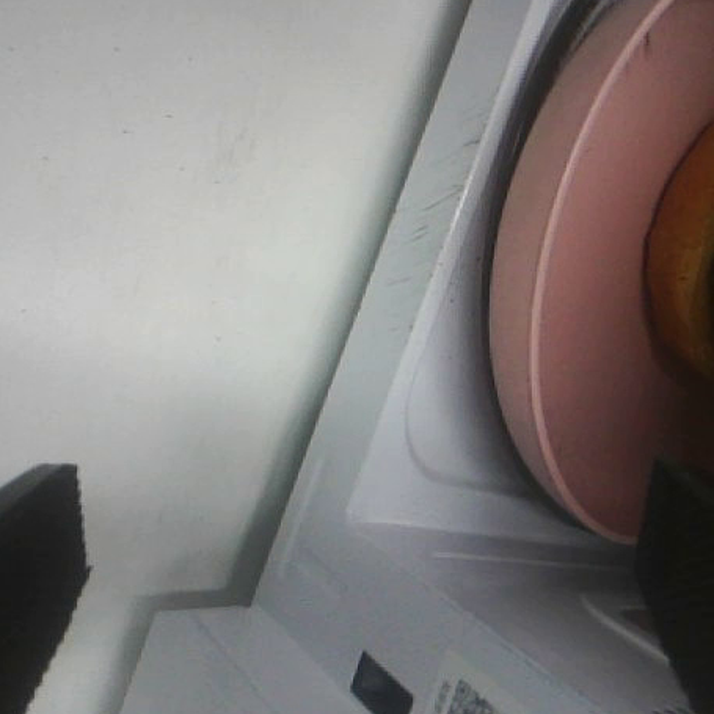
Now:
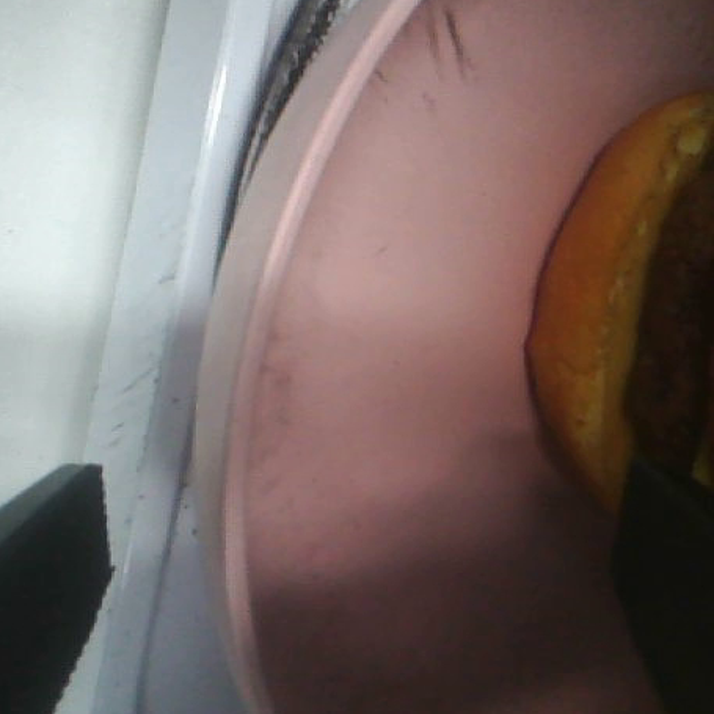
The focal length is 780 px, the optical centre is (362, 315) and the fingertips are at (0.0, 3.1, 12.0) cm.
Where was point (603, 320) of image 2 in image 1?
[708, 215]
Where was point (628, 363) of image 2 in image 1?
out of view
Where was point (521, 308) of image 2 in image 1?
[647, 213]
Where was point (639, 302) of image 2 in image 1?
out of view
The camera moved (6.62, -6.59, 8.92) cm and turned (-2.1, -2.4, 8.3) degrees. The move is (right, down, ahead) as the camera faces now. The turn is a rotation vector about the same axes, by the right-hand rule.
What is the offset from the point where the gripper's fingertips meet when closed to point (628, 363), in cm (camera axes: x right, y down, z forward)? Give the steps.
Same point in image 1: out of view, so can't triangulate
Estimated depth ≈ 17.1 cm
Right of the camera = (x − centre x) × depth ÷ focal length = (628 − 362) × 17.1 ÷ 780 = 5.8 cm
Down from the camera = (y − centre y) × depth ÷ focal length = (363 − 315) × 17.1 ÷ 780 = 1.1 cm
From the fingertips = (right, down, depth) − fingertips = (5.8, 1.1, 17.1) − (0.0, 3.1, 12.0) = (5.8, -2.0, 5.1) cm
Between the fingers? no
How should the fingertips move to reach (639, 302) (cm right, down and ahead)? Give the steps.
Same point in image 1: out of view, so can't triangulate
Estimated depth ≈ 17.1 cm
Right of the camera = (x − centre x) × depth ÷ focal length = (639 − 362) × 17.1 ÷ 780 = 6.1 cm
Down from the camera = (y − centre y) × depth ÷ focal length = (302 − 315) × 17.1 ÷ 780 = -0.3 cm
From the fingertips = (right, down, depth) − fingertips = (6.1, -0.3, 17.1) − (0.0, 3.1, 12.0) = (6.1, -3.4, 5.1) cm
Between the fingers? no
